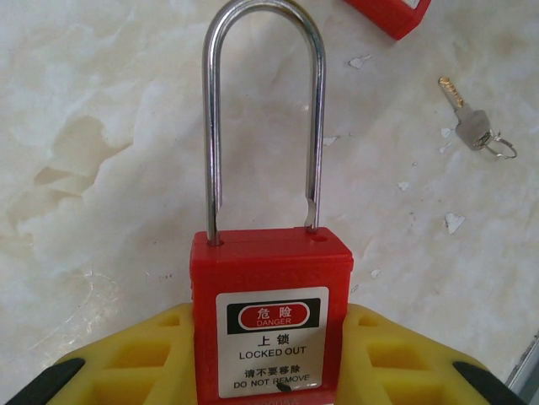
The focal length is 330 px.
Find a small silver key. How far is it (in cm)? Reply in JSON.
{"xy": [474, 130], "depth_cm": 21.6}
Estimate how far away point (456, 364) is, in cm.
6.1
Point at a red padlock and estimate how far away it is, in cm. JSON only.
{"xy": [397, 17], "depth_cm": 18.7}
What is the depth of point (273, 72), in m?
0.181
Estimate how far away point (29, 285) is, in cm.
14.7
